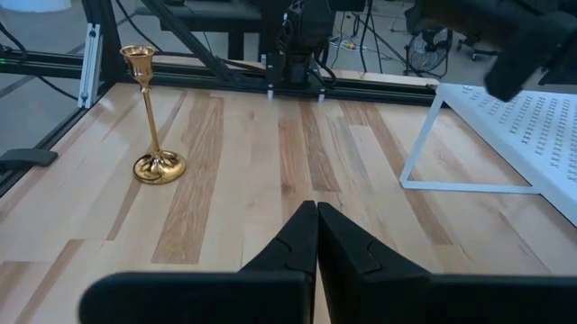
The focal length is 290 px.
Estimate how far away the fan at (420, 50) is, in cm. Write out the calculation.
True span ≈ 49.2 cm
Edges: (405, 49), (447, 53)
Apparent span = √((447 - 405)² + (53 - 49)²) = 42 px
Depth = focal length · true span / apparent span = 290 · 49.2 / 42 = 339.7 cm
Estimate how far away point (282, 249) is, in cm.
6.7
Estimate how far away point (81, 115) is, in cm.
46.8
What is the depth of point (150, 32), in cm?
64.6
